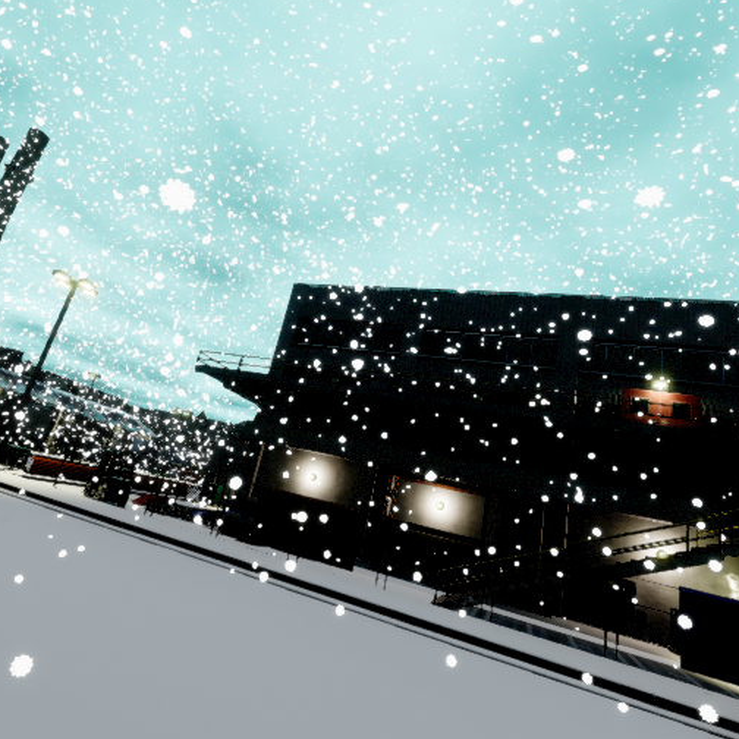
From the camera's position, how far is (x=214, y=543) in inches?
616

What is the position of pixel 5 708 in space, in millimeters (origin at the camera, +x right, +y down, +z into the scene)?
(-3313, 3067, 4159)

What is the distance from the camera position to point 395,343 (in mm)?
27379

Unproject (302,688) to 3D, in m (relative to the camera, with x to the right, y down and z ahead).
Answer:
(-0.93, 4.27, 6.49)

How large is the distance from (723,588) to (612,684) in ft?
42.2

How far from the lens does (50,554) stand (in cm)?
979

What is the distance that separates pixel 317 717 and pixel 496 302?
76.5ft

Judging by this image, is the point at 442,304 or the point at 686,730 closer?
the point at 686,730

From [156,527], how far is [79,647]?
1090cm

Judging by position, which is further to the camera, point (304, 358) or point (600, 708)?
point (304, 358)

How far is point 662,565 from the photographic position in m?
14.0

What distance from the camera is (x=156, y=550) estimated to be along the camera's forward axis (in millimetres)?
13290

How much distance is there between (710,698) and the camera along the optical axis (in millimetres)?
11518

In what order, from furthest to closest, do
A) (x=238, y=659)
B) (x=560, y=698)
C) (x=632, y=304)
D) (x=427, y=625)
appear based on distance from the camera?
1. (x=632, y=304)
2. (x=427, y=625)
3. (x=560, y=698)
4. (x=238, y=659)

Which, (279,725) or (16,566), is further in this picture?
(16,566)

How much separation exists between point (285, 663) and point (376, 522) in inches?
678

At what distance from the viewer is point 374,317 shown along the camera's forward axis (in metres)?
28.2

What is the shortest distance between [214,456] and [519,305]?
2546 cm

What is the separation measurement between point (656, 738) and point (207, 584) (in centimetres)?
889

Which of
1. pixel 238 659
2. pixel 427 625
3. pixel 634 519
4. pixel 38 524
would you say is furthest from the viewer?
pixel 634 519

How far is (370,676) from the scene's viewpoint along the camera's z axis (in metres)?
7.68

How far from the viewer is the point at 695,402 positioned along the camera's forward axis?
72.9ft

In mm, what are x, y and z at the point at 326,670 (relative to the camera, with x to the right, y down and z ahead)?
(-698, 4588, 7397)
